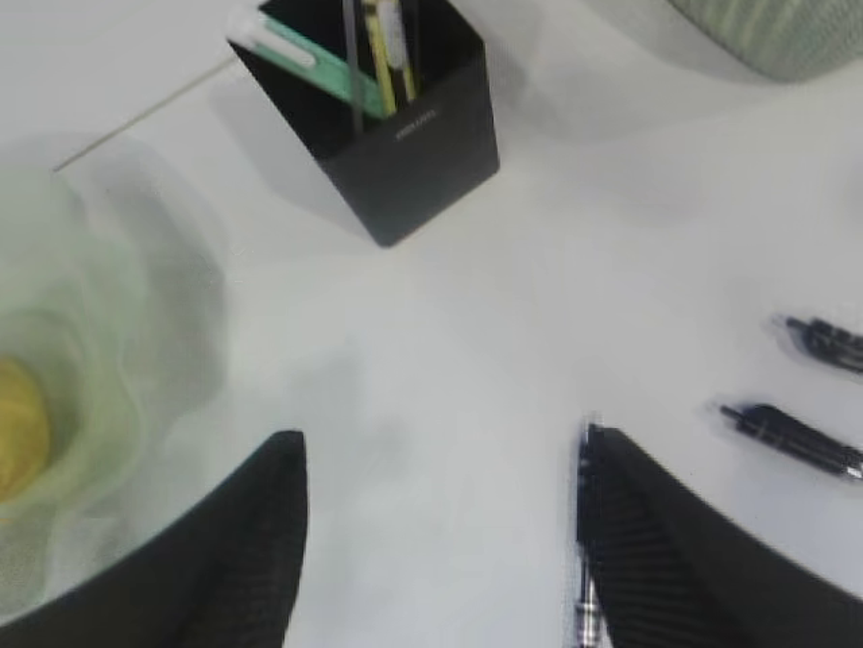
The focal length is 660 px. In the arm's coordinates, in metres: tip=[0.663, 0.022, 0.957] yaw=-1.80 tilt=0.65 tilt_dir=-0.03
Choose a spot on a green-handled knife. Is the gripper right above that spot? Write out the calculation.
Green-handled knife: at (325, 65)
Where the gripper would land: (499, 481)
Gap right in the picture ≈ -0.065 m
Gap up in the picture ≈ 0.165 m
Picture right, in the arm's axes = (cos(yaw), sin(yaw)) = (cos(-1.80), sin(-1.80)) = (-0.227, -0.974)
Picture up, in the arm's axes = (-sin(yaw), cos(yaw)) = (0.974, -0.227)
Move = gap right * picture right + gap up * picture up = -0.065 * (-0.227, -0.974) + 0.165 * (0.974, -0.227) = (0.175, 0.026) m
Target = tip + move = (0.663, 0.022) + (0.175, 0.026) = (0.838, 0.048) m
Length of the move = sqrt(0.175^2 + 0.026^2) = 0.177 m
Lined up (within 0.02 m)? 0.177 >= 0.02, so no
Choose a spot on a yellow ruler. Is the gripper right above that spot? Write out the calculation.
Yellow ruler: at (387, 56)
Where the gripper would land: (499, 481)
Gap right in the picture ≈ -0.040 m
Gap up in the picture ≈ 0.170 m
Picture right, in the arm's axes = (cos(yaw), sin(yaw)) = (cos(-1.80), sin(-1.80)) = (-0.227, -0.974)
Picture up, in the arm's axes = (-sin(yaw), cos(yaw)) = (0.974, -0.227)
Move = gap right * picture right + gap up * picture up = -0.040 * (-0.227, -0.974) + 0.170 * (0.974, -0.227) = (0.175, 0.000) m
Target = tip + move = (0.663, 0.022) + (0.175, 0.000) = (0.838, 0.022) m
Length of the move = sqrt(0.175^2 + 0.000^2) = 0.175 m
Lined up (within 0.02 m)? 0.175 >= 0.02, so no
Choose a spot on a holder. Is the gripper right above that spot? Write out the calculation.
Holder: at (406, 135)
Where the gripper would land: (499, 481)
Gap right in the picture ≈ -0.028 m
Gap up in the picture ≈ 0.126 m
Picture right, in the arm's axes = (cos(yaw), sin(yaw)) = (cos(-1.80), sin(-1.80)) = (-0.227, -0.974)
Picture up, in the arm's axes = (-sin(yaw), cos(yaw)) = (0.974, -0.227)
Move = gap right * picture right + gap up * picture up = -0.028 * (-0.227, -0.974) + 0.126 * (0.974, -0.227) = (0.129, -0.001) m
Target = tip + move = (0.663, 0.022) + (0.129, -0.001) = (0.792, 0.021) m
Length of the move = sqrt(0.129^2 + (-0.001)^2) = 0.129 m
Lined up (within 0.02 m)? 0.129 >= 0.02, so no
